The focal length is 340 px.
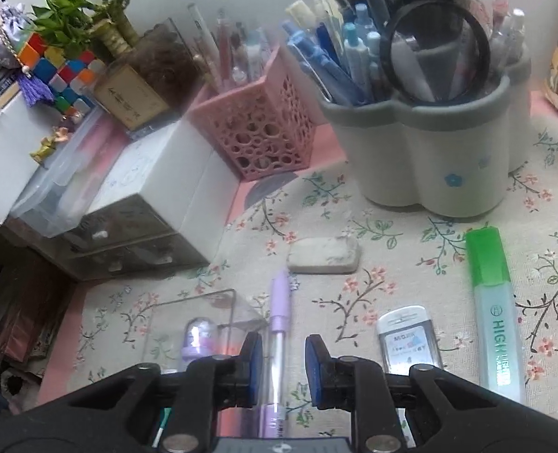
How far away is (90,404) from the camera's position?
0.064 metres

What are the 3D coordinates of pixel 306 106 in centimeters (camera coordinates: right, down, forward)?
(2.7, -12.2, 33.4)

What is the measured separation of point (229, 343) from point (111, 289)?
211 millimetres

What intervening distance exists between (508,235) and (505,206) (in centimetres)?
2.4

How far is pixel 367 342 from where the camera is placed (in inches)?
7.59

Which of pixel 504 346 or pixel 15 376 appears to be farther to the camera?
pixel 15 376

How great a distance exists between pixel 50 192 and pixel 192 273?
0.142 meters

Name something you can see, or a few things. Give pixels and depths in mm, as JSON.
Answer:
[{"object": "worn white eraser", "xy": [323, 255], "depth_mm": 235}, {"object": "grey flower-shaped pen cup", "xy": [426, 157], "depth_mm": 182}, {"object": "pink perforated pen holder", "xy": [259, 125], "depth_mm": 287}, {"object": "green-capped highlighter", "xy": [493, 305], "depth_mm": 157}, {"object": "purple gel pen", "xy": [278, 334], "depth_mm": 219}]

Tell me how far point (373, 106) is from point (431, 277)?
0.108 m

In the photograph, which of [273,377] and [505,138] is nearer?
[505,138]

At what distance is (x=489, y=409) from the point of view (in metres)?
0.058

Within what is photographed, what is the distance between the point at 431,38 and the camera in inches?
6.19

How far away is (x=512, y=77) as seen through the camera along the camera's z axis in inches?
5.97

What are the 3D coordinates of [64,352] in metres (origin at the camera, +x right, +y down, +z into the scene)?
(-0.251, 0.140, 0.324)

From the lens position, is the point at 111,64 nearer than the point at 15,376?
Yes

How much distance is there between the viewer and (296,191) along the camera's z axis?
0.277 metres

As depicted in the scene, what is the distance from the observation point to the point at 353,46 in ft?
0.510

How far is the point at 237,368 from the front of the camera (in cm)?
9.3
